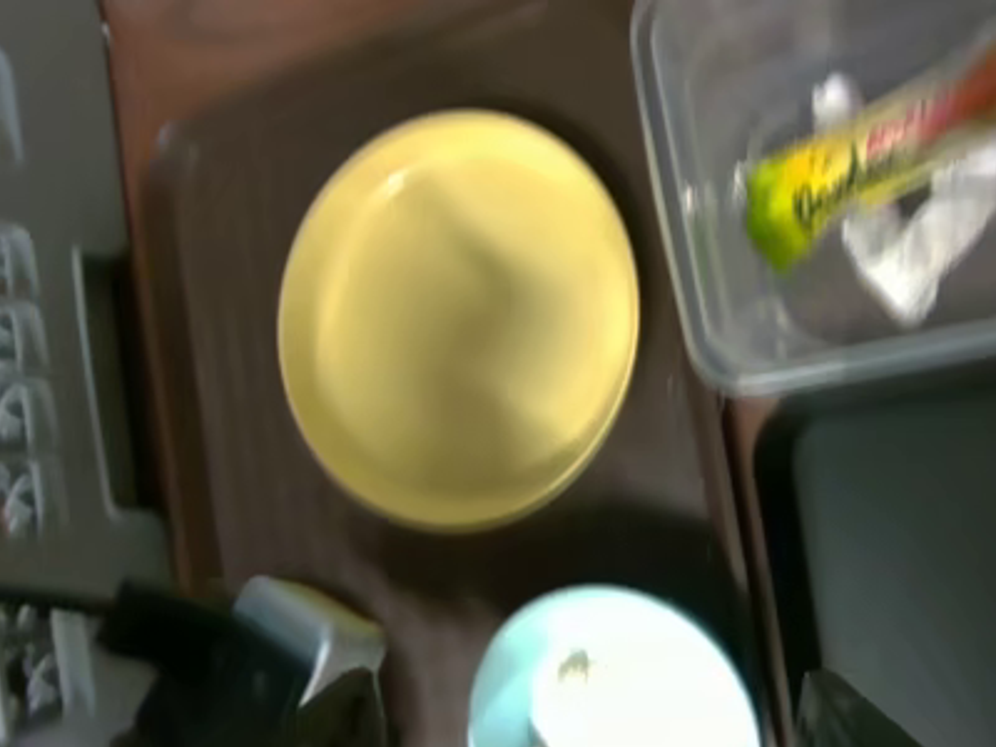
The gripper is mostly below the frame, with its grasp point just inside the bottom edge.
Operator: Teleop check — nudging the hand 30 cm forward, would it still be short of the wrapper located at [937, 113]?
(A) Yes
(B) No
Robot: (B)
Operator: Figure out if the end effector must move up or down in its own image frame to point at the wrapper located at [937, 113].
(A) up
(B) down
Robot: (A)
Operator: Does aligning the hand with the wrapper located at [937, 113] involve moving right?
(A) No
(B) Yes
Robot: (B)
